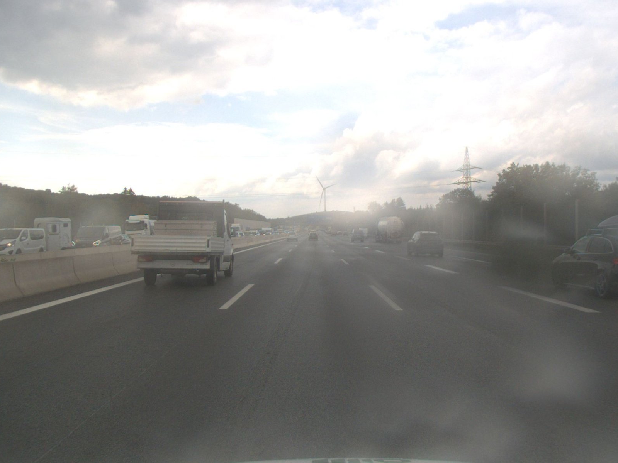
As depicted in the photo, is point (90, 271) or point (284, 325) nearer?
point (284, 325)

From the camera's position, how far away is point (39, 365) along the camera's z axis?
705 cm

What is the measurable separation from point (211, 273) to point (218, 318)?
6891mm

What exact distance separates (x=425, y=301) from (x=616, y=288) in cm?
472

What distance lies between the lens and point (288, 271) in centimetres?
2397

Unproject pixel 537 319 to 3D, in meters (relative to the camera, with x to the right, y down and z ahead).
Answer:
(4.02, 1.48, 10.88)

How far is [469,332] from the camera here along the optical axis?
935 centimetres

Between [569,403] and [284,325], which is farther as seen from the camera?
[284,325]

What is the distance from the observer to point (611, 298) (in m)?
14.4

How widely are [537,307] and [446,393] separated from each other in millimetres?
7472

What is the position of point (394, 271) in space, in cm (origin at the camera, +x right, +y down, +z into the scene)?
(334, 148, 2417)

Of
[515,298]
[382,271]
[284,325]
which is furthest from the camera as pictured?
[382,271]

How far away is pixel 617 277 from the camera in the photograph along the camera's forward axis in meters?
14.2

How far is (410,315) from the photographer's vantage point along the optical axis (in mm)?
11244

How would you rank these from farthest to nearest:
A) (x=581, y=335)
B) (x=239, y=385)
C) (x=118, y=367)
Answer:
(x=581, y=335) → (x=118, y=367) → (x=239, y=385)

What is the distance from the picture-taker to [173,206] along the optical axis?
1747 centimetres

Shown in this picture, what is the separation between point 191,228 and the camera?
1671 cm

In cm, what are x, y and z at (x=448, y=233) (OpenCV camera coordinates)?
(875, 13, 3877)

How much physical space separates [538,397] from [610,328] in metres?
4.98

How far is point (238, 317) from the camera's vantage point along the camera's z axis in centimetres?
1086

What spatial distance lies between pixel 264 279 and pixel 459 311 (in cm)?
860

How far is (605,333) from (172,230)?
11099mm

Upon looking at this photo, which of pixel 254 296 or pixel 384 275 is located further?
pixel 384 275
